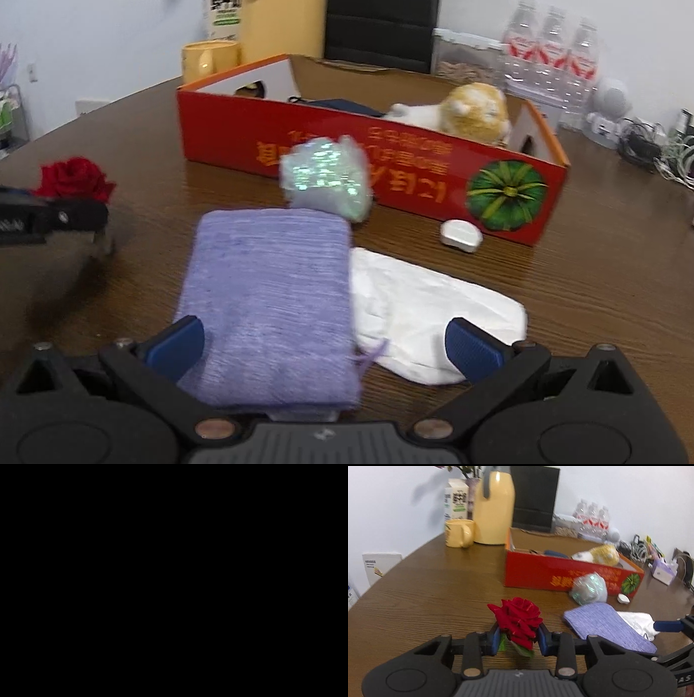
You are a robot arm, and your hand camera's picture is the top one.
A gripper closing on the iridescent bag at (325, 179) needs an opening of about 5.8 centimeters.
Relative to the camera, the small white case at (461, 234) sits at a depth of 24.5 centimeters.
